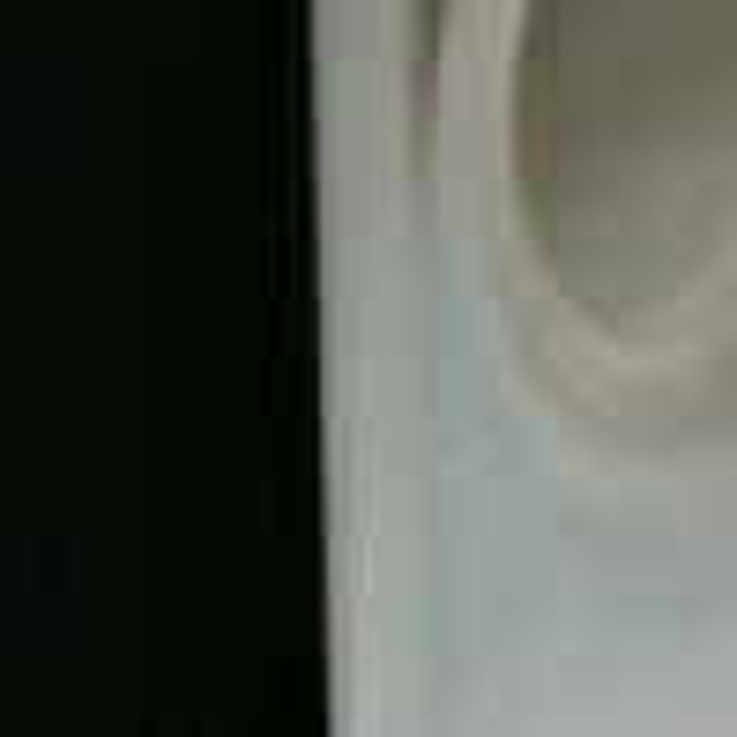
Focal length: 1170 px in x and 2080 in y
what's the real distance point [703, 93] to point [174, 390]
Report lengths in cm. Point [703, 93] and point [174, 390] are 5.8cm apart.
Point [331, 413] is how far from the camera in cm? Looking through the camera, point [331, 413] is about 10.0cm away.
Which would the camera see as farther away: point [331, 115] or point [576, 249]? Between point [576, 249] and point [331, 115], the one that lies farther from the camera is point [576, 249].
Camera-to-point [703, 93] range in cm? The estimated depth of point [703, 93] from the camera is 11.4cm.
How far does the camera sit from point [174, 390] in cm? The camera is separated from point [174, 390] by 12.9cm.
